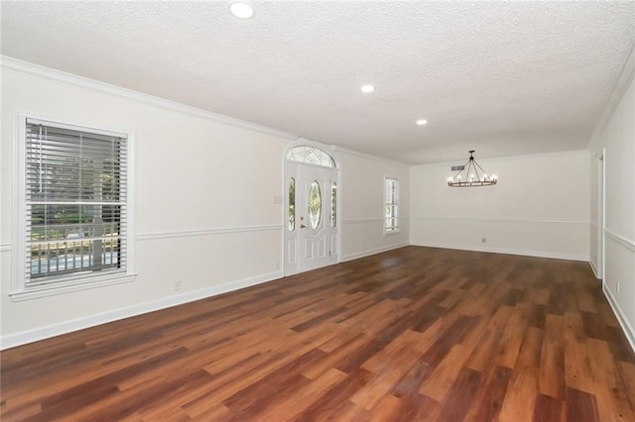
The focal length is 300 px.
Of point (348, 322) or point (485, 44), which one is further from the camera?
point (348, 322)

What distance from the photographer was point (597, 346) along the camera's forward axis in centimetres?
283

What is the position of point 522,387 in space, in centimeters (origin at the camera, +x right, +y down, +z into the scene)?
(148, 128, 219)

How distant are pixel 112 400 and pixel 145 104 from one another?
3083 millimetres

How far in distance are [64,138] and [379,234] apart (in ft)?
22.3

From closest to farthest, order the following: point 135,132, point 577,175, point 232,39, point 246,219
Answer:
point 232,39 → point 135,132 → point 246,219 → point 577,175

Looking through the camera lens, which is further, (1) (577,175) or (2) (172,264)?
(1) (577,175)

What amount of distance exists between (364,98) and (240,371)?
3116 millimetres

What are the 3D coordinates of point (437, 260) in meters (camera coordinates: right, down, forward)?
(2.82, 1.16, 7.15)

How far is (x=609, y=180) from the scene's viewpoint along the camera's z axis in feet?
13.6

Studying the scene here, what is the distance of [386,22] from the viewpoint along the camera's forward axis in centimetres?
210

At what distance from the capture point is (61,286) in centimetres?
306

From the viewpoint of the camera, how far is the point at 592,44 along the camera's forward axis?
2.36m

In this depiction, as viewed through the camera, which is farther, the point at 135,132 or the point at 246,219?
the point at 246,219

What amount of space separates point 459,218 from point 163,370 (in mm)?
8350

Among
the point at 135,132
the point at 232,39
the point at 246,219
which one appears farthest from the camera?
the point at 246,219

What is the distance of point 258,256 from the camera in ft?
16.6

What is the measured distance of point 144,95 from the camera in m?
3.56

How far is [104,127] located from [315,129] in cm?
294

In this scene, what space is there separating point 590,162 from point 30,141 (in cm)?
965

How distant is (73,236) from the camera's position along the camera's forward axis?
10.4 ft

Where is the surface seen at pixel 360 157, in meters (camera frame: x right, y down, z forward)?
(1.05, -1.32, 7.41)

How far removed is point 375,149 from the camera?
22.5ft
